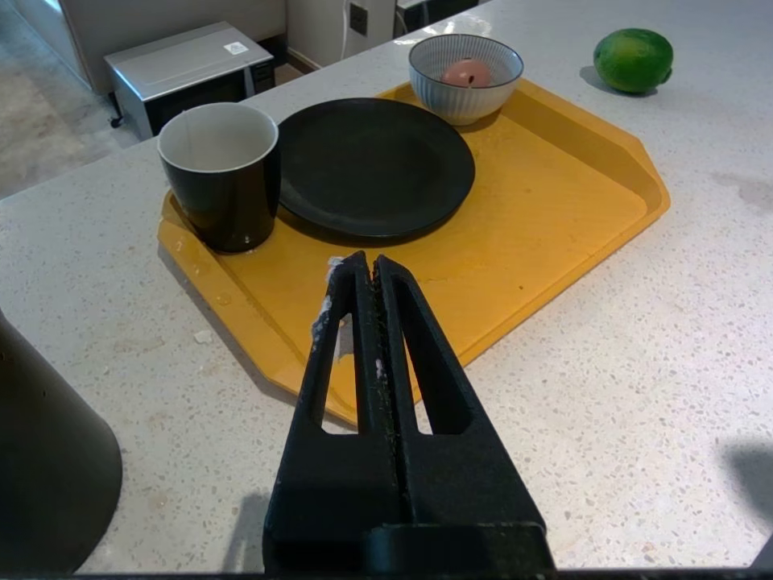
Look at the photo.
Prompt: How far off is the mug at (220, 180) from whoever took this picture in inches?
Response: 14.5

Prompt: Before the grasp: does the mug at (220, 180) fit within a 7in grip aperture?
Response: yes

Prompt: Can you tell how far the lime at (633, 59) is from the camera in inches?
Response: 22.4

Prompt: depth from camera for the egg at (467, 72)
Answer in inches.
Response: 21.5

